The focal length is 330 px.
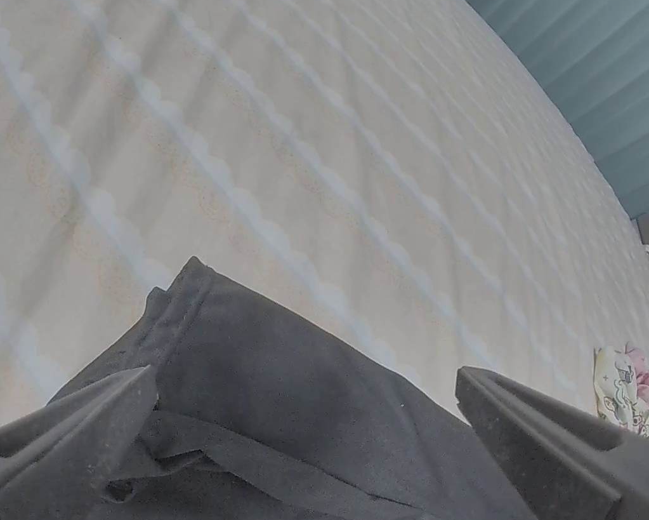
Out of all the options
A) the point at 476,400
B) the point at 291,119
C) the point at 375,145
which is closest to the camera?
the point at 476,400

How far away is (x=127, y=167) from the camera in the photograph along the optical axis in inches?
7.00

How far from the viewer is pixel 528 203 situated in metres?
0.454

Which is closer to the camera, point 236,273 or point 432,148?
point 236,273

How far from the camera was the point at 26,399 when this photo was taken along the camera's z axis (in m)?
0.118

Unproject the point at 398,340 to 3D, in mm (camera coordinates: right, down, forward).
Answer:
(56, 61, 248)

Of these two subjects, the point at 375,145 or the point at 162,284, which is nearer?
the point at 162,284

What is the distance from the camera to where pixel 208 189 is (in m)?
0.203

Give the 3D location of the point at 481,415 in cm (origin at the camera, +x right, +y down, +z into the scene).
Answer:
(4.3, 4.3, 8.4)

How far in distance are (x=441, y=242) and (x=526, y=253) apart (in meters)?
0.176

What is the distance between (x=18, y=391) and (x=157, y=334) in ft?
0.254

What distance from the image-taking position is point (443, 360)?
265mm

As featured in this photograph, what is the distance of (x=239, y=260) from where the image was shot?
201 mm

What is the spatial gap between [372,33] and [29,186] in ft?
1.438

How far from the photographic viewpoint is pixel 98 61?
0.180m

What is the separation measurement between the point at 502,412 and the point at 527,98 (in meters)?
0.901

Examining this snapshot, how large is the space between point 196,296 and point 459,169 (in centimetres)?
33.1

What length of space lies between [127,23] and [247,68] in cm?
11.2

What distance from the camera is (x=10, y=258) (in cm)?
13.0

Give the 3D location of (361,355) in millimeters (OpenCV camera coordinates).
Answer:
(25, 63, 217)

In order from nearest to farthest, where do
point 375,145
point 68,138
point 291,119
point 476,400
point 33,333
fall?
1. point 476,400
2. point 33,333
3. point 68,138
4. point 291,119
5. point 375,145

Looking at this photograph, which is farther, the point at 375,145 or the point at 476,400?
the point at 375,145

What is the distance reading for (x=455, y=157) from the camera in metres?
0.379
